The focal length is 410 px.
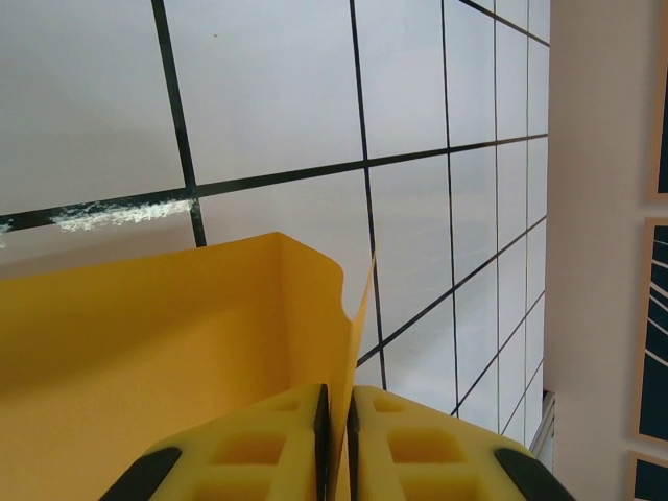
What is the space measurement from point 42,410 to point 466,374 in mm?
305

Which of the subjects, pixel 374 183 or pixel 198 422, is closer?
pixel 198 422

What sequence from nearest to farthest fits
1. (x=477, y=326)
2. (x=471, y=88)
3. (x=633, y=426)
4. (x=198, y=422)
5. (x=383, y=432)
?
(x=383, y=432) → (x=198, y=422) → (x=471, y=88) → (x=477, y=326) → (x=633, y=426)

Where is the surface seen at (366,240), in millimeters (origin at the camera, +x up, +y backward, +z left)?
(6, -212, -18)

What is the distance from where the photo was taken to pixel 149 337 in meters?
0.12

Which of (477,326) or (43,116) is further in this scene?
(477,326)

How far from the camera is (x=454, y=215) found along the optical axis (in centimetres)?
29.7

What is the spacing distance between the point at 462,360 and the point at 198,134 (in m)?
0.28

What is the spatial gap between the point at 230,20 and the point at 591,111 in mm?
551

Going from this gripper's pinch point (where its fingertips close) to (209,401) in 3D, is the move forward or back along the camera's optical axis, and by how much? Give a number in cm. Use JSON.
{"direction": "forward", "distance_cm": 4.4}

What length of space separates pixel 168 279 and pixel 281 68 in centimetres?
9.1

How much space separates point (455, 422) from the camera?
7.1 cm

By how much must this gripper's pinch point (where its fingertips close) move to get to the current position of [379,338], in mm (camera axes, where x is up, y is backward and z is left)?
(-13, -136, -25)

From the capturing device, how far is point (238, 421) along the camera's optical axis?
0.07 metres

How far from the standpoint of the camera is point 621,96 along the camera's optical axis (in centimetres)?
51.1

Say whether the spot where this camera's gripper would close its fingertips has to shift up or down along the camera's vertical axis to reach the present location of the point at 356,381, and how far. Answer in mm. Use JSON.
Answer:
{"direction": "down", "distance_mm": 33}

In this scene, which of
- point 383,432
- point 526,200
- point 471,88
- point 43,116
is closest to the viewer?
point 383,432

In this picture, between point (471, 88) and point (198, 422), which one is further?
point (471, 88)

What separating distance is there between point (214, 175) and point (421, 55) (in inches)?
6.49

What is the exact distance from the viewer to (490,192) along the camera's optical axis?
35.0 cm

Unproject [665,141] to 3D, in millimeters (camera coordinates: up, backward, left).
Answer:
(136, -498, -406)

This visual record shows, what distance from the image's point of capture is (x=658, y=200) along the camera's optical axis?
0.52 m

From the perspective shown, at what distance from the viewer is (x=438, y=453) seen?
7.0 centimetres

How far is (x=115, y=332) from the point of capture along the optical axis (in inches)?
4.54

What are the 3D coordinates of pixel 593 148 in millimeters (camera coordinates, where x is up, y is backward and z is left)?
(138, -541, -346)

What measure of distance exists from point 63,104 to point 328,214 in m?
0.11

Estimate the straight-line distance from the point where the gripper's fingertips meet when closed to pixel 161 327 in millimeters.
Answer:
63
